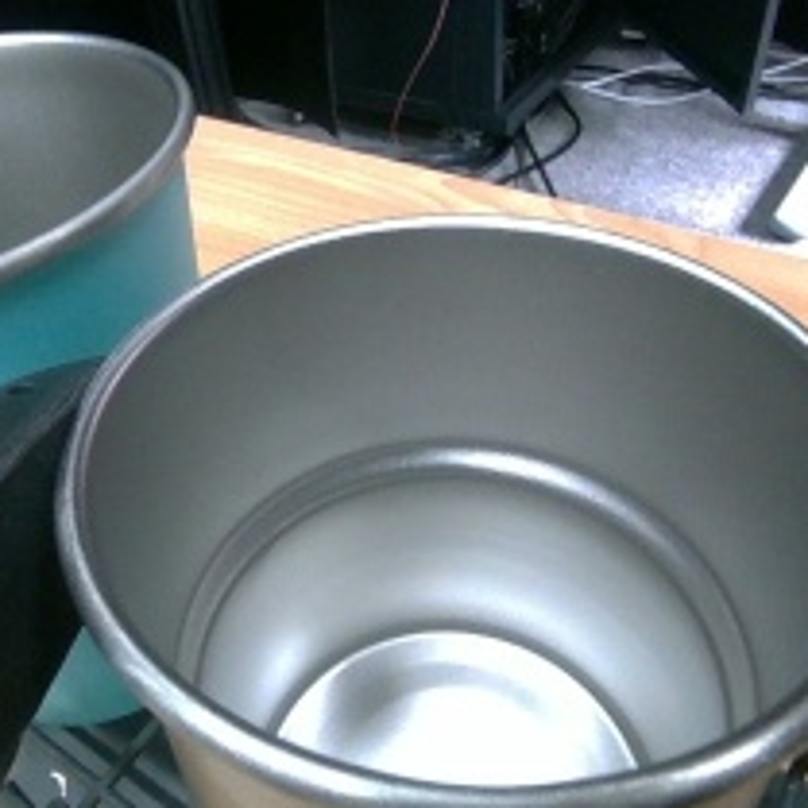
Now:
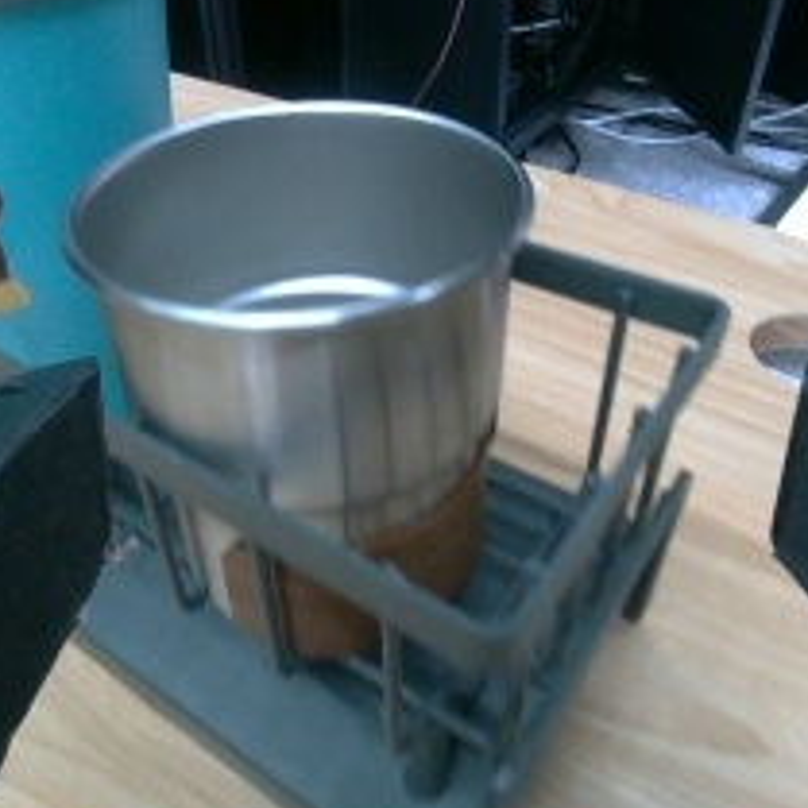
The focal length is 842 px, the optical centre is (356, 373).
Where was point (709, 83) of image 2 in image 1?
[716, 42]
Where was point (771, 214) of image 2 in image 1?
[786, 172]
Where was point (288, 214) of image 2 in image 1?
[383, 474]
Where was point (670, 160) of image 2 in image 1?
[675, 120]
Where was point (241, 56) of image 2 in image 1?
[222, 45]
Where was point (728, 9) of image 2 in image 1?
out of view
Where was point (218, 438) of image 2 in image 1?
out of view
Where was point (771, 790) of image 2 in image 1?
out of view
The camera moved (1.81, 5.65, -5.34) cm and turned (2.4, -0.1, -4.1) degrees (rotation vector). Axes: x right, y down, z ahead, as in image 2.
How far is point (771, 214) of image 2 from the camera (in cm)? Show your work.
In image 1: (786, 172)
Lens distortion: small
Corrected for the turn = (786, 172) rotated by (-2.4, 0.1, 4.1) degrees = (796, 240)
Disparity in y = 240 - 214 = 26 px
Pixels from centre = 240 - 373 = -133 px
Depth = (focal length × move down - pixels from centre × move ahead) / disparity = (842 × 5.65 - (-133) × (-5.34)) / 26 = (4757.3 - 710.22) / 26 = 4047.08 / 26 = 155.7 cm
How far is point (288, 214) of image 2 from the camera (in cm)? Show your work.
In image 1: (383, 474)
Lens distortion: small
Corrected for the turn = (383, 474) rotated by (-2.4, 0.1, 4.1) degrees = (376, 512)
Disparity in y = 512 - 214 = 298 px
Pixels from centre = 512 - 373 = 139 px
Depth = (focal length × move down - pixels from centre × move ahead) / disparity = (842 × 5.65 - 139 × (-5.34)) / 298 = (4757.3 - (-742.26)) / 298 = 5499.56 / 298 = 18.5 cm
